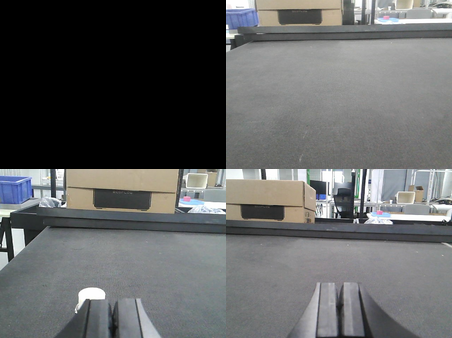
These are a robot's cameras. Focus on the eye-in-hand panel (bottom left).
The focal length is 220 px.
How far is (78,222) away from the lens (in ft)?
3.008

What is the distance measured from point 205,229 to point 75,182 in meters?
0.586

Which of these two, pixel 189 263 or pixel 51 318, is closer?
pixel 51 318

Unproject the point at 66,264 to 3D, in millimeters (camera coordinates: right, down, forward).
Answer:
(-122, 30, 576)

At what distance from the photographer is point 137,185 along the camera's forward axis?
88.4 cm

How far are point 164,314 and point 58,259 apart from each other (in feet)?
1.087

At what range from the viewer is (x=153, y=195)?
0.915 metres

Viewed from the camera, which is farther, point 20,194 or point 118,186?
point 20,194

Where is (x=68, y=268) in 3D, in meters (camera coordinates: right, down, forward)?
(-0.112, 0.039, 0.552)

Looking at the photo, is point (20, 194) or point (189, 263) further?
point (20, 194)

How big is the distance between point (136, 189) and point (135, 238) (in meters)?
0.213

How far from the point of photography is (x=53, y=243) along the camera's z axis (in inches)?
29.09

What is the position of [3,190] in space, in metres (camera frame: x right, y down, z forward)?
(-0.628, -0.367, 1.256)

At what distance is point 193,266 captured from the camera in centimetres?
60.2

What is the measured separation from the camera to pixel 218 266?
0.612 meters

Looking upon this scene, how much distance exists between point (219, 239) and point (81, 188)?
1.885 feet

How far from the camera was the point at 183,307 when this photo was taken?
41.3 centimetres

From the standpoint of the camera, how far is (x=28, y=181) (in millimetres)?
1494

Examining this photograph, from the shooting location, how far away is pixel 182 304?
423 mm

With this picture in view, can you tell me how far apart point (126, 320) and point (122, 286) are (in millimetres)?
392

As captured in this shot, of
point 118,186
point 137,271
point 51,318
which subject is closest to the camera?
point 51,318

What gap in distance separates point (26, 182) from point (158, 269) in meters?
1.221

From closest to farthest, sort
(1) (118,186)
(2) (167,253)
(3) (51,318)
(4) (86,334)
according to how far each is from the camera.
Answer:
(4) (86,334) → (3) (51,318) → (2) (167,253) → (1) (118,186)
